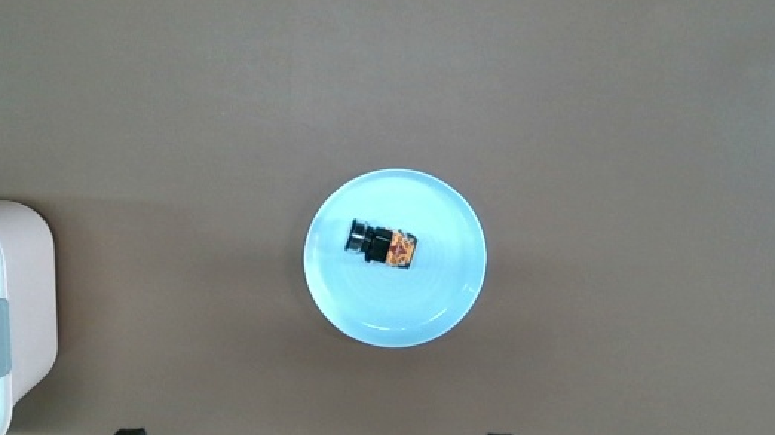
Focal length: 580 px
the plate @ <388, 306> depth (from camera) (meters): 0.606
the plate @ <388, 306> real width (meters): 0.185
